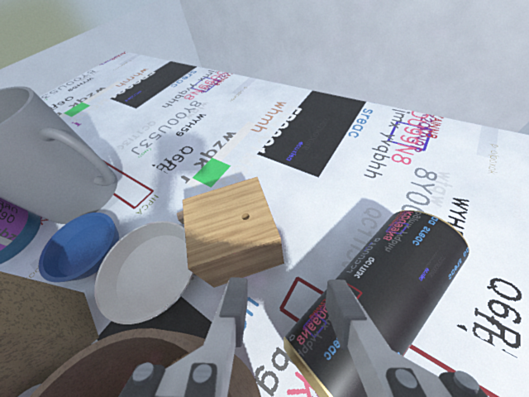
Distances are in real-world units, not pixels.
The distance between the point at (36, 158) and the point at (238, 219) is 19 centimeters.
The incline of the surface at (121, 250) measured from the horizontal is 64°.
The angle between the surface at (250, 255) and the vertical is 0°.
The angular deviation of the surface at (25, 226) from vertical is 1°.
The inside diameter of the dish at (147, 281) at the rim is 9 centimeters.
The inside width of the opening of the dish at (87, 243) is 7 centimeters.
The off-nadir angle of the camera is 35°.
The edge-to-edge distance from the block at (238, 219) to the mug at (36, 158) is 11 centimeters.
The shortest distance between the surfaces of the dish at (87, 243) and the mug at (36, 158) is 1 centimeter.
